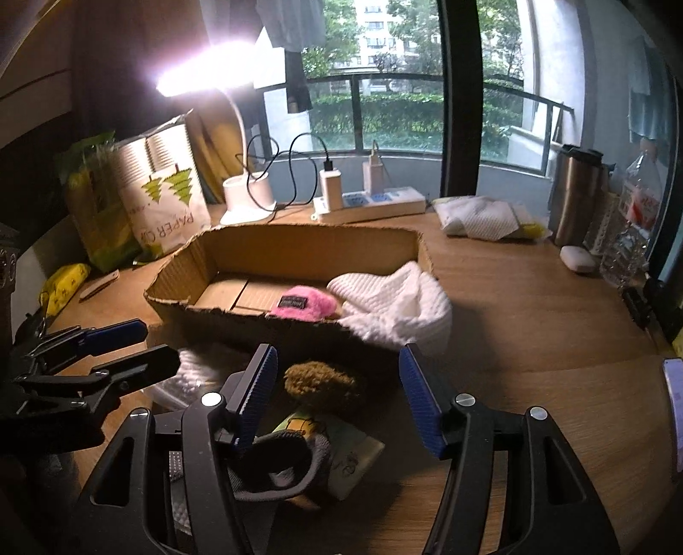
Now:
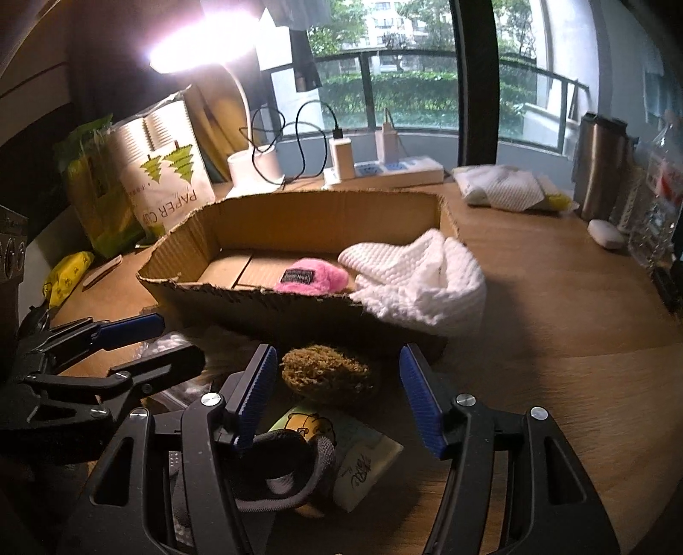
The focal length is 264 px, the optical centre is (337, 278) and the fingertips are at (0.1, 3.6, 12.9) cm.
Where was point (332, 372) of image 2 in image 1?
[326, 383]
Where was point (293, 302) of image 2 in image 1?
[293, 326]
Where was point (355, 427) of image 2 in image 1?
[345, 429]
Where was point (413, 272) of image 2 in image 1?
[393, 301]
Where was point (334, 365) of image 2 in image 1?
[328, 377]
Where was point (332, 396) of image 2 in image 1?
[327, 403]
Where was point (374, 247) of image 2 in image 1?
[359, 277]
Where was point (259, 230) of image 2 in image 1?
[255, 257]
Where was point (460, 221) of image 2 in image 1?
[438, 252]
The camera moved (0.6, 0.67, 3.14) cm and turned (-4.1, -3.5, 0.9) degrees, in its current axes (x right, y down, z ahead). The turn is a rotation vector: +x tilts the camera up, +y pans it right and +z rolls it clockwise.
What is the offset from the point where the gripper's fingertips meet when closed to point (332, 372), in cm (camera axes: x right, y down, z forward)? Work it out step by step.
In image 1: (326, 383)
Lens distortion: small
Corrected for the turn = (326, 383) rotated by (4.1, 3.5, -0.9) degrees = (344, 362)
Shift in x = 344 - 332 = 12 px
Pixels from centre = 344 - 337 = 7 px
Depth = (focal length × move right - pixels from centre × move ahead) / shift = (264 × 0.6 - 7 × 3.14) / 12 = (158.4 - 21.98) / 12 = 136.42 / 12 = 11.4 cm
Right of the camera ≈ -0.2 cm
Down from the camera ≈ 4.2 cm
From the fingertips = (right, down, depth) - fingertips = (-0.2, 4.2, 11.4) - (0.1, 3.6, 12.9) = (-0.3, 0.6, -1.5) cm
Between the fingers? yes
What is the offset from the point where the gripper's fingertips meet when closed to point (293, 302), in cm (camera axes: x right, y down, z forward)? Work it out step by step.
In image 1: (293, 326)
Lens distortion: small
Corrected for the turn = (293, 326) rotated by (4.1, 3.5, -0.9) degrees = (310, 307)
Shift in x = 310 - 293 = 17 px
Pixels from centre = 310 - 337 = -27 px
Depth = (focal length × move right - pixels from centre × move ahead) / shift = (264 × 0.6 - (-27) × 3.14) / 17 = (158.4 - (-84.78)) / 17 = 243.18 / 17 = 14.3 cm
Right of the camera = (x - centre x) × depth / focal length = (293 - 337) × 14.3 / 264 = -2.4 cm
Down from the camera = (y - centre y) × depth / focal length = (302 - 278) × 14.3 / 264 = 1.3 cm
From the fingertips = (right, down, depth) - fingertips = (-2.4, 1.3, 14.3) - (0.1, 3.6, 12.9) = (-2.5, -2.3, 1.4) cm
Between the fingers? no
